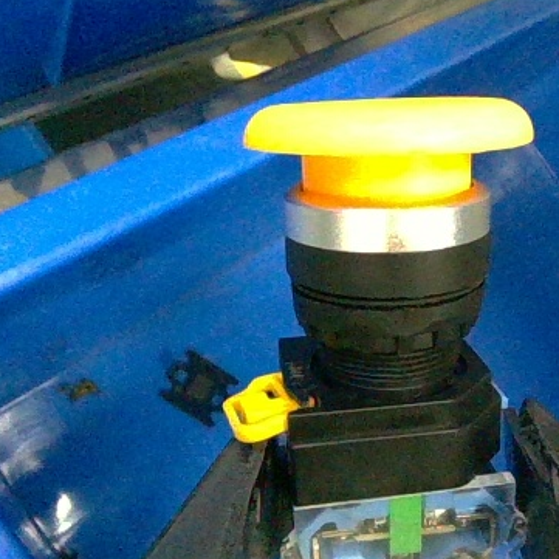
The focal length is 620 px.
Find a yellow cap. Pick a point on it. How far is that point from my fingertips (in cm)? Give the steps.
Where the fingertips would meet: pixel (394, 423), depth ≈ 10.0 cm
Yellow cap: pixel (373, 152), depth ≈ 7.2 cm
Ahead = object depth - fingertip depth = 7.2 - 10.0 = -2.8 cm
Right of the fingertips ≈ -0.5 cm
Down from the fingertips ≈ -3.8 cm
Straight-line distance = √(ahead² + right² + down²) = √((-2.8)² + (-0.5)² + (-3.8)²) = 4.7 cm
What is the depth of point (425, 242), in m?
0.078
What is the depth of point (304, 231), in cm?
8.2
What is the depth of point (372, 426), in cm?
8.4
